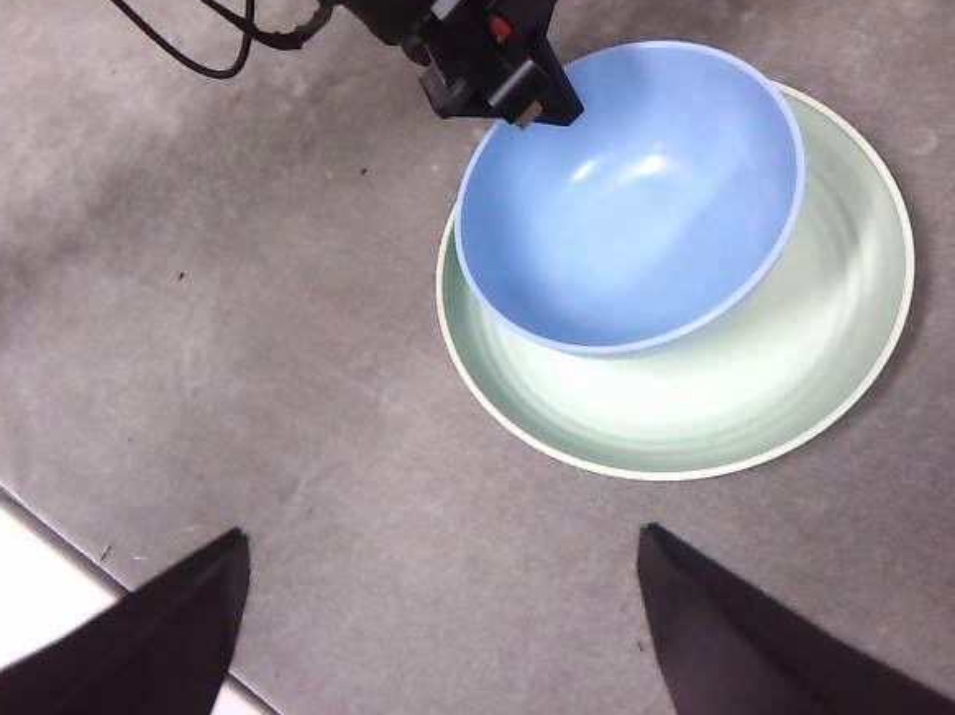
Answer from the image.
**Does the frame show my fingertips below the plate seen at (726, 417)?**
Yes.

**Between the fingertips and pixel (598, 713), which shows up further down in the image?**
Pixel (598, 713) is further down in the image.

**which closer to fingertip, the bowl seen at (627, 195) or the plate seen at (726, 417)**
The plate is nearer.

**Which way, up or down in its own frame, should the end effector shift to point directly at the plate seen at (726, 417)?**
Move the gripper down.

